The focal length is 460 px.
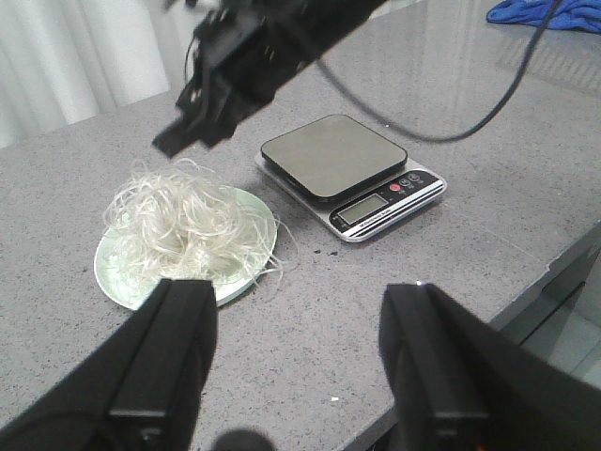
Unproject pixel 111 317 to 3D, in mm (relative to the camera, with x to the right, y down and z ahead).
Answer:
(-176, 104, 430)

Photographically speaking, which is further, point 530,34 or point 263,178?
point 530,34

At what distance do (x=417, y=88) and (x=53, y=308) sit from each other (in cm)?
58.9

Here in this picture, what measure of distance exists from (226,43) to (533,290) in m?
0.345

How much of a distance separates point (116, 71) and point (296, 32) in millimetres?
537

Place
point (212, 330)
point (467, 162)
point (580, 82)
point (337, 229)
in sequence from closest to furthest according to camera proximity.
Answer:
point (212, 330)
point (337, 229)
point (467, 162)
point (580, 82)

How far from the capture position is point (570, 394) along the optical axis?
7.0 centimetres

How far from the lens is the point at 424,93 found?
72.3 centimetres

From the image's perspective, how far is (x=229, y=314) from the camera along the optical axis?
1.383ft

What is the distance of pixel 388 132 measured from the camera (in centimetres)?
64.6

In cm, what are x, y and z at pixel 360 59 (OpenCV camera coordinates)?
(10.8, -26.5, 84.5)

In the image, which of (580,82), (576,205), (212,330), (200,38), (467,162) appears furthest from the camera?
(580,82)

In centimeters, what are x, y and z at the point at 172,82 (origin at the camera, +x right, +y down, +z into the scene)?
(-22.6, -21.5, 81.0)

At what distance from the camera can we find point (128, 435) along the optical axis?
2.88 inches

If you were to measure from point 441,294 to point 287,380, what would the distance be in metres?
0.294

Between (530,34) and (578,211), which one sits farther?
(530,34)

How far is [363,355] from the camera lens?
1.244 ft

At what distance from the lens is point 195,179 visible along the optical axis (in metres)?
0.434

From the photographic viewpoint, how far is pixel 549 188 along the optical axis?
525 millimetres

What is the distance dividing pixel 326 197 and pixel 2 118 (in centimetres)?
52.2

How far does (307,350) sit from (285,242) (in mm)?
131

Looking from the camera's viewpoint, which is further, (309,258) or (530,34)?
(530,34)

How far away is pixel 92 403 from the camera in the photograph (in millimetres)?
72
